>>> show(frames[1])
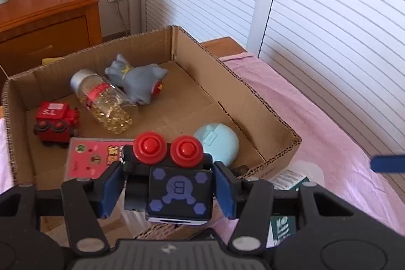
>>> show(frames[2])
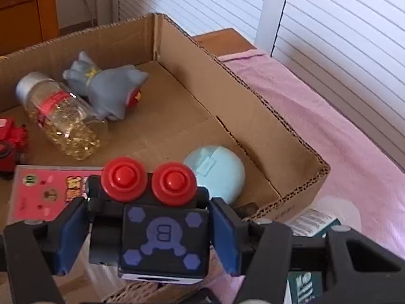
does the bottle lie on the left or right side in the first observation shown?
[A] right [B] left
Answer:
B
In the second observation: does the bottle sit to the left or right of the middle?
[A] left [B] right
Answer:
A
